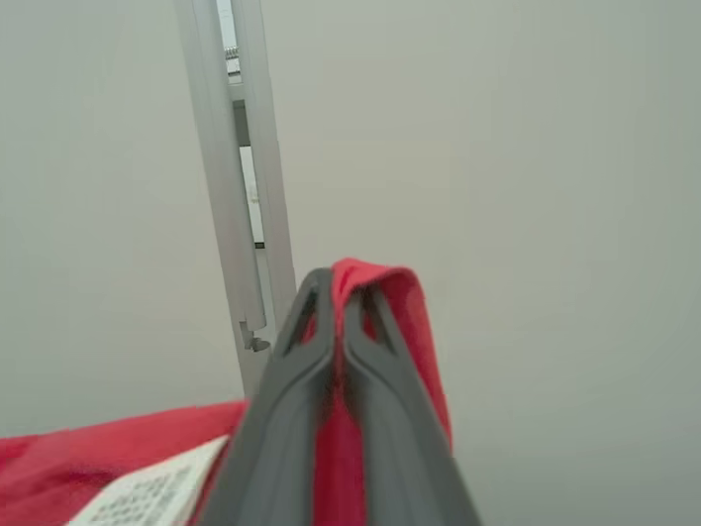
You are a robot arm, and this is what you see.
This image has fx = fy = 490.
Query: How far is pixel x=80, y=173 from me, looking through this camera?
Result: 54 cm
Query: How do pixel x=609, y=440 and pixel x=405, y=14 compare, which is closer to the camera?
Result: Pixel x=405, y=14
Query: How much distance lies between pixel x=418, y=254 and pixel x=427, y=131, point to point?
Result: 12 cm
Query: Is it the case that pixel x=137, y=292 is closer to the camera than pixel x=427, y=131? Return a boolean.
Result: False
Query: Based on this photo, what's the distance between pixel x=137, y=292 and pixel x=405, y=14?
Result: 42 cm
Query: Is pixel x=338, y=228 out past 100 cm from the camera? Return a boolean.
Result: False
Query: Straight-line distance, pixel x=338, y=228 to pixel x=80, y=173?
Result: 30 cm
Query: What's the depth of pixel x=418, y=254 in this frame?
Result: 49 cm
